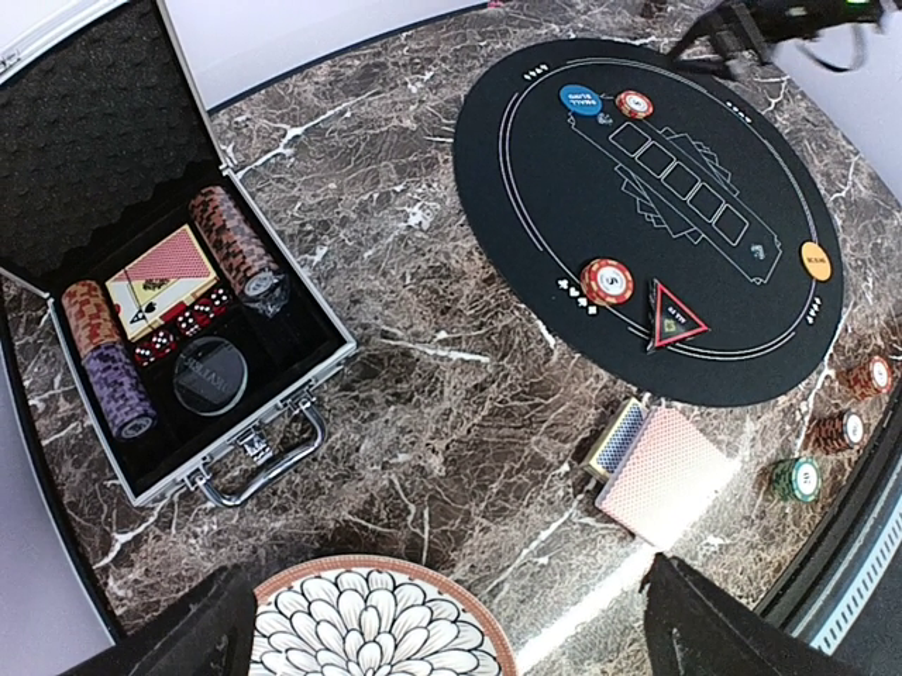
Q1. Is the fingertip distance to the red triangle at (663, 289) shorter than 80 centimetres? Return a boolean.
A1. True

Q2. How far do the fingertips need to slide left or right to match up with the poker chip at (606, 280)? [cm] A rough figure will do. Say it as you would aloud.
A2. Right by fourteen centimetres.

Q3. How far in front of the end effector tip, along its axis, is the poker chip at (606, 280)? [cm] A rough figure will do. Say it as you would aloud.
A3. Thirty-two centimetres.

